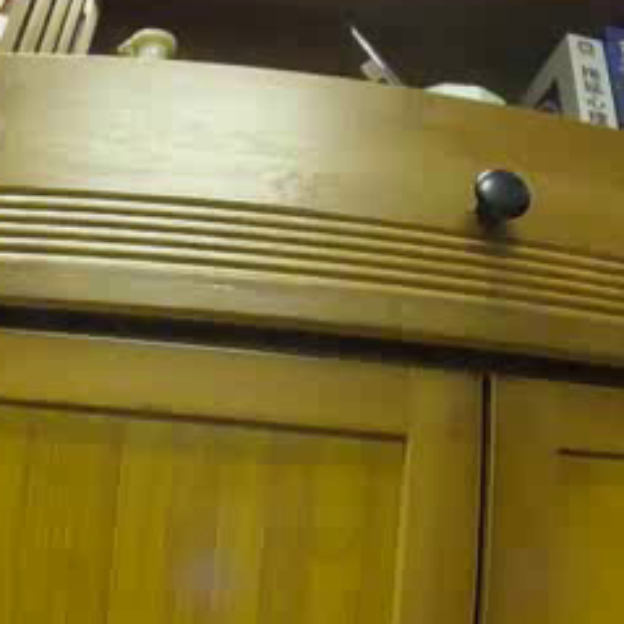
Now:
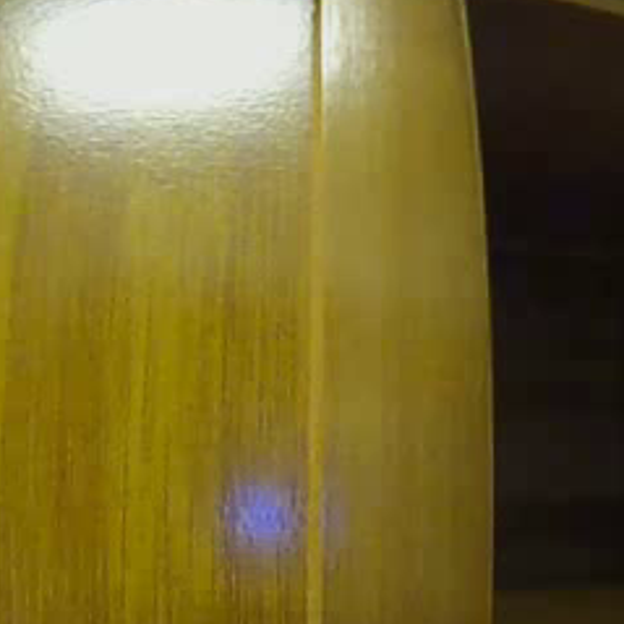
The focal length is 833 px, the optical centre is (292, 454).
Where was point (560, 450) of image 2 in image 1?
hidden
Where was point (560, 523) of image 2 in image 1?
out of view
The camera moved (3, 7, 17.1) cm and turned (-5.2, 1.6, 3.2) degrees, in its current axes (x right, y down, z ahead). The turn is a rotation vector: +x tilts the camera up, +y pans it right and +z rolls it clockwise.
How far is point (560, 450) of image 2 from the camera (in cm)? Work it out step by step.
Match in image 1: hidden, so can't triangulate
Depth by eye ≈ 54.3 cm
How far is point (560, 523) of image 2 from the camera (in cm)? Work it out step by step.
Match in image 1: out of view, so can't triangulate
Depth by eye ≈ 54.2 cm
